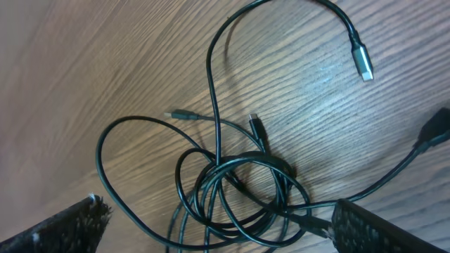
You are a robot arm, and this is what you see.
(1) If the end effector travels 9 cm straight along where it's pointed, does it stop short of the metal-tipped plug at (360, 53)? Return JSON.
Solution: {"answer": true}
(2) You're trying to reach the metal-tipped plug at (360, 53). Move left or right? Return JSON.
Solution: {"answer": "right"}
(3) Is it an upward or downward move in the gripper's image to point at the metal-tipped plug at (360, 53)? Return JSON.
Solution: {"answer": "up"}
